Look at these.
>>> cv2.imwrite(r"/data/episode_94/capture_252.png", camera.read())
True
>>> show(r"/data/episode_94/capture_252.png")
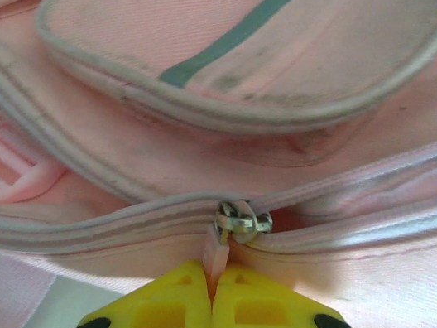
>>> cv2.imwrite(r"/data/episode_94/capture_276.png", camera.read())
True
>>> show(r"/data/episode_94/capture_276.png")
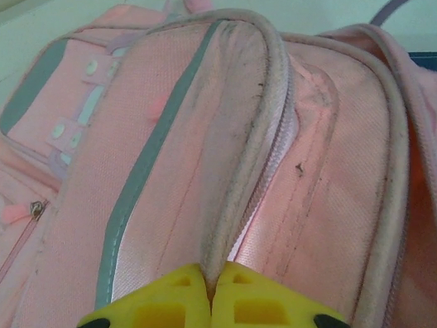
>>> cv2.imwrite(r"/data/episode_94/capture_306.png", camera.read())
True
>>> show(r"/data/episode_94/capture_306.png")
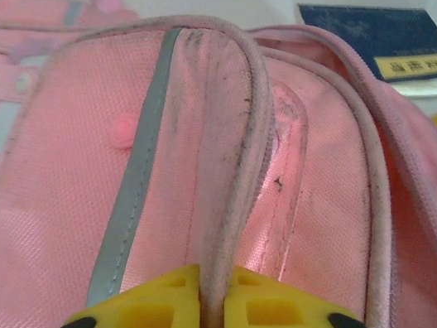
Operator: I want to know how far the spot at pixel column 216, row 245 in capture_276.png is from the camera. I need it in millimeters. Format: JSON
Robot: {"answer_mm": 85}
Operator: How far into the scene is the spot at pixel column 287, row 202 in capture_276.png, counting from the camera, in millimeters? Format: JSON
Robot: {"answer_mm": 105}
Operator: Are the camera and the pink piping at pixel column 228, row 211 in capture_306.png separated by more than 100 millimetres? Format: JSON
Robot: {"answer": false}
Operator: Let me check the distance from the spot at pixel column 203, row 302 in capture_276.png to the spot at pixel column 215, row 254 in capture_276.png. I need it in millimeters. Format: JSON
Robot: {"answer_mm": 17}
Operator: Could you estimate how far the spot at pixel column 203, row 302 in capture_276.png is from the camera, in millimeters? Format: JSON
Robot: {"answer_mm": 69}
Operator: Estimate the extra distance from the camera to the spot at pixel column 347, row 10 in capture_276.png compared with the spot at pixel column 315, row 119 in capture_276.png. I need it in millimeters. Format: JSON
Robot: {"answer_mm": 325}
